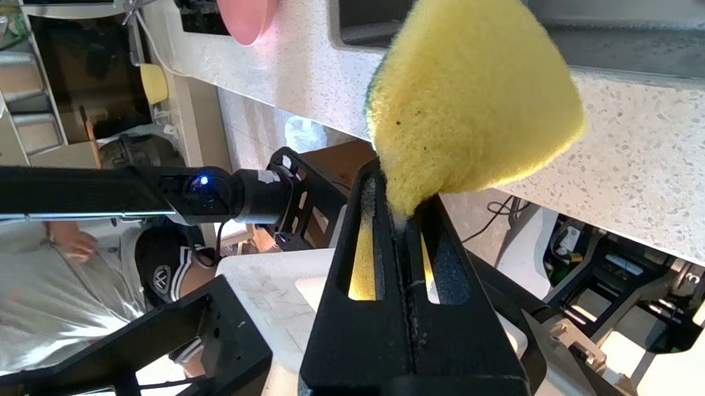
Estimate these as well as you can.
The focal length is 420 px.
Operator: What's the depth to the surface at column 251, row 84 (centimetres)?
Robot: 72.6 centimetres
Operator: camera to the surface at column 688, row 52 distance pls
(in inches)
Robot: 11.8 inches
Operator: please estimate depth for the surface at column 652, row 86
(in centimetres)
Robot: 23.7 centimetres
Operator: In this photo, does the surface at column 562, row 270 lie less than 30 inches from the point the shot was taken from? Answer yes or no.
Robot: no
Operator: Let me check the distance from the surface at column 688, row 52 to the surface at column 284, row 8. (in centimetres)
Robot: 45.0 centimetres
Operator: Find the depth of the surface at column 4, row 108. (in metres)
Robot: 1.150 metres
